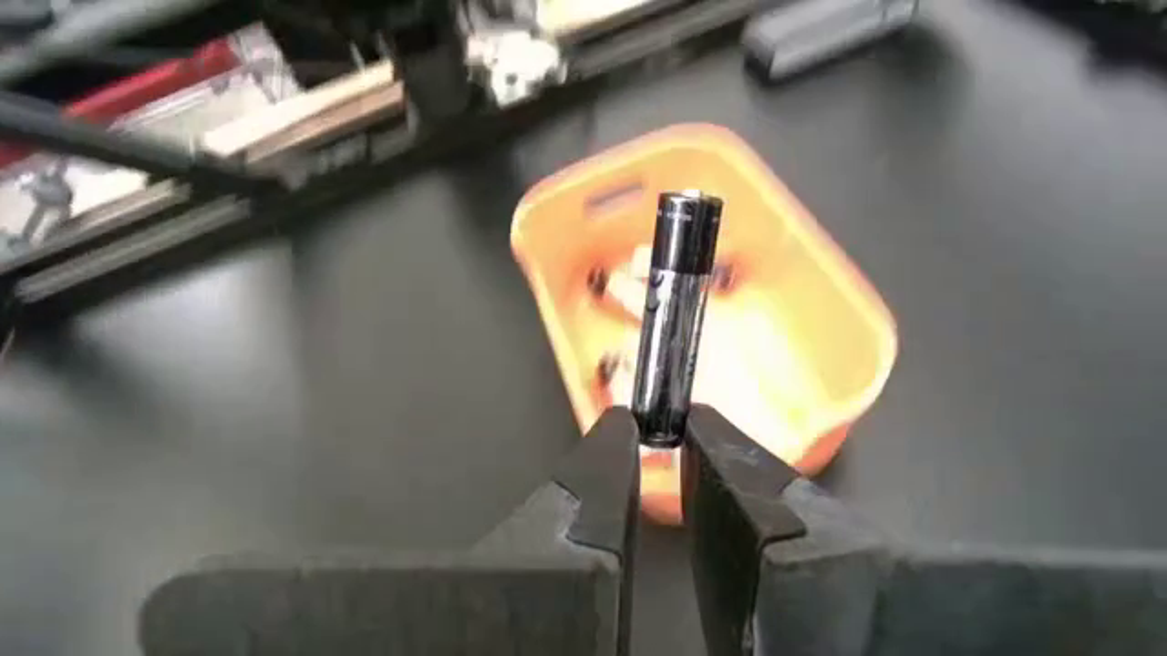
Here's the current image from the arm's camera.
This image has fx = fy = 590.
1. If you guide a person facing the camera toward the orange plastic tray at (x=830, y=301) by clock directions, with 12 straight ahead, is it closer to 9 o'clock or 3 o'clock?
9 o'clock.
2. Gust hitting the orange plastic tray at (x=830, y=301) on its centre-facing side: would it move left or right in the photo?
Right.
